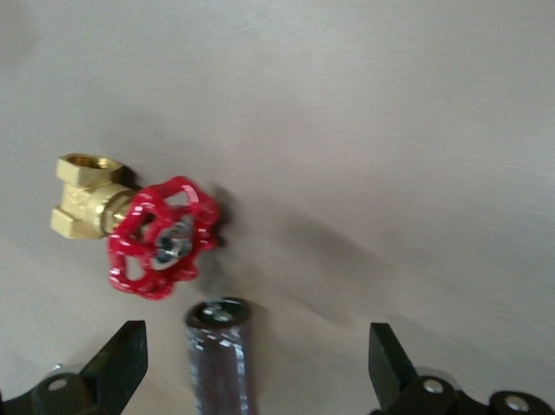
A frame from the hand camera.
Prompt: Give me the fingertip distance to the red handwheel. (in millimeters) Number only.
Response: 64

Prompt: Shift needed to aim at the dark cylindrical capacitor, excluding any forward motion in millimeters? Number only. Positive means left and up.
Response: +15, -6

